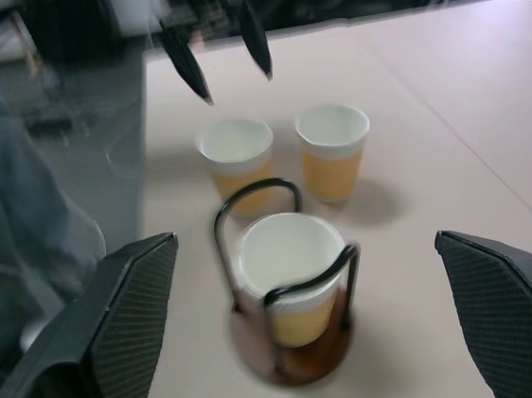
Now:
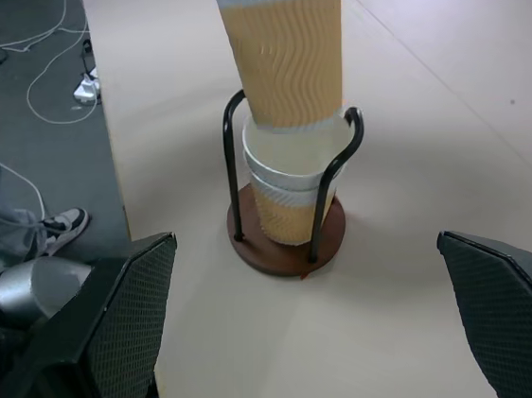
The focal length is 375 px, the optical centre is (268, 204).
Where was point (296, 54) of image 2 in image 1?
moved
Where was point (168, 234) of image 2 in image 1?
on the gripper
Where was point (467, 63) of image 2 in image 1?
[504, 136]
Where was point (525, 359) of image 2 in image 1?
on the gripper
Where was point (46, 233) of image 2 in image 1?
hidden
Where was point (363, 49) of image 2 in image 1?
[395, 121]
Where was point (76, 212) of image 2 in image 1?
hidden
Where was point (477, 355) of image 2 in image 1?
on the gripper
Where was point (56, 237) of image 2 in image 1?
hidden
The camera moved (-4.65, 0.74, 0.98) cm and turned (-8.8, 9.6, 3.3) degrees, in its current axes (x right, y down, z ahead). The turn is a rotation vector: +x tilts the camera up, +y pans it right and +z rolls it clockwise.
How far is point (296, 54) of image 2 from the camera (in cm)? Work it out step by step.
Same point in image 1: it moved, so can't triangulate
Estimated depth ~ 17.8 cm
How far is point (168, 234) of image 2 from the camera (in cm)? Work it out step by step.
Same point in image 1: it moves with the camera, so can't triangulate
Estimated depth ~ 10.1 cm
